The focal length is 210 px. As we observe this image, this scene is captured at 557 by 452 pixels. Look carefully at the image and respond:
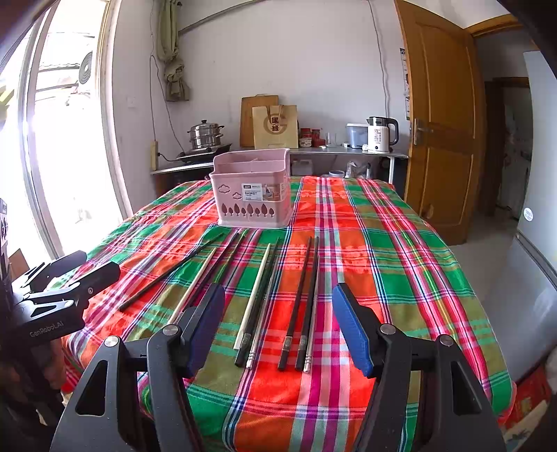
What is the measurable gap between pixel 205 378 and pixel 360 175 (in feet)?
5.428

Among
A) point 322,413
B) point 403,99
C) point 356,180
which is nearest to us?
point 322,413

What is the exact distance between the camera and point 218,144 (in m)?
1.496

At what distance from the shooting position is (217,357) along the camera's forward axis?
180mm

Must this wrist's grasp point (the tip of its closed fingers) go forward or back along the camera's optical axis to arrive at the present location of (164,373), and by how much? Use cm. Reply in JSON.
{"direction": "back", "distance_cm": 8.0}

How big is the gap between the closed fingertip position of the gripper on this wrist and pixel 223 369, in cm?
11.2

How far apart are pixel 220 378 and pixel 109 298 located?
0.730 ft

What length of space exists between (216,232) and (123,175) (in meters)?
1.282

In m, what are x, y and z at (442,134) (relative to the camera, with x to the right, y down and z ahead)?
(1.130, -0.676, 1.015)

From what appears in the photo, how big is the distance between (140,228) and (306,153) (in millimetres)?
1053

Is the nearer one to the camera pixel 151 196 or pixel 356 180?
pixel 356 180

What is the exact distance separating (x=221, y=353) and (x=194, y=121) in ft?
6.459

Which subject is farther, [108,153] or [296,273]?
[108,153]

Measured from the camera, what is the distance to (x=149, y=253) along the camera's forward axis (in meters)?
0.350

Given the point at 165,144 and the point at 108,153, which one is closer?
the point at 108,153

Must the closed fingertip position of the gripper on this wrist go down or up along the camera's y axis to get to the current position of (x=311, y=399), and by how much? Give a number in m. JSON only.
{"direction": "down", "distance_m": 0.101}

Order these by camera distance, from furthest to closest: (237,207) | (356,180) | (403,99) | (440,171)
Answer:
1. (403,99)
2. (440,171)
3. (356,180)
4. (237,207)

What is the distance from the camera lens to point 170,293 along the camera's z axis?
0.851 ft

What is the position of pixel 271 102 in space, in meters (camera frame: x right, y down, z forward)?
(-0.045, -1.044, 1.474)

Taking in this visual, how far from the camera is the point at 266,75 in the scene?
1.404 metres

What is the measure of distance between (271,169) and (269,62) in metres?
1.583

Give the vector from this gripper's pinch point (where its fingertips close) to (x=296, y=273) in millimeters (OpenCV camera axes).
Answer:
(25, 18, 158)

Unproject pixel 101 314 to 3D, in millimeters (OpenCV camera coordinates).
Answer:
(-249, 115, 211)

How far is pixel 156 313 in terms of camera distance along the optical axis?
0.227 metres

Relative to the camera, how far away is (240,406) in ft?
0.438

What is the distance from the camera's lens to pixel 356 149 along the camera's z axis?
53.26 inches

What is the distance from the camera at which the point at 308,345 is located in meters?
0.185
